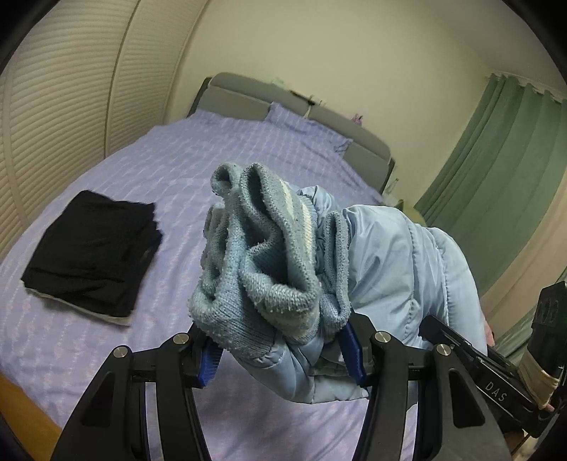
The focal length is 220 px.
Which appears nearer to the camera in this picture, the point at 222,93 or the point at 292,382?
the point at 292,382

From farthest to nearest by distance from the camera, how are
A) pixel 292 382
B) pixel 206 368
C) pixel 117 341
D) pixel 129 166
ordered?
pixel 129 166 > pixel 117 341 > pixel 292 382 > pixel 206 368

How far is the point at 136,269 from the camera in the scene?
360 millimetres

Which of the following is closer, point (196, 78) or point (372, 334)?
point (372, 334)

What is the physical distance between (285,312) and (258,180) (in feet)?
0.161

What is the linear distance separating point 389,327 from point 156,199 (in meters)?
0.723

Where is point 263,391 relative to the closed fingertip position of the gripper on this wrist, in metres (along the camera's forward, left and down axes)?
(0.246, 0.039, 0.284)

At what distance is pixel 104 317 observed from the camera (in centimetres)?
31.5

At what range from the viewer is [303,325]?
3.02 inches

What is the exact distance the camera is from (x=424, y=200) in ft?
6.695

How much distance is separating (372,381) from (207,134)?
136.9 centimetres

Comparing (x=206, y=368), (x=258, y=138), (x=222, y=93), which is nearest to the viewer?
(x=206, y=368)

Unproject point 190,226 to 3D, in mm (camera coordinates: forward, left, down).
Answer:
(607, 274, -43)

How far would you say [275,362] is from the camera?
0.087m

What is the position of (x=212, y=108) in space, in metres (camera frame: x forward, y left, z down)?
(1.476, 0.570, -1.084)

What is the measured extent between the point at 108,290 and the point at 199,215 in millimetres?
405

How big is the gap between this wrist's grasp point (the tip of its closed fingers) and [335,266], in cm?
5.0

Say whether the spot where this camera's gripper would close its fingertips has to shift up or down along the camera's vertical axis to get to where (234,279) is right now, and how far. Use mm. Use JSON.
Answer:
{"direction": "up", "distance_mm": 21}

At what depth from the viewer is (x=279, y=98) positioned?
1526 millimetres

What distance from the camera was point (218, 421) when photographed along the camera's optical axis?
0.294 meters

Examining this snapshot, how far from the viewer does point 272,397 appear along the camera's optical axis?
1.221 feet

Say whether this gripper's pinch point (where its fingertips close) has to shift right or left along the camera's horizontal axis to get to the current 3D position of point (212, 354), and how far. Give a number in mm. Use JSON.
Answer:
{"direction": "left", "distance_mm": 30}

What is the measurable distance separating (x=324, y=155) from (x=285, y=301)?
1.525m

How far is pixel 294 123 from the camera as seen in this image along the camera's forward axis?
1522mm

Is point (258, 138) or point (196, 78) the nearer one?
point (258, 138)

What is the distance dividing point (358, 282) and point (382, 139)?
2266mm

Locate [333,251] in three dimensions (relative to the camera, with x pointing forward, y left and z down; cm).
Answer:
(9.5, -2.3, 0.5)
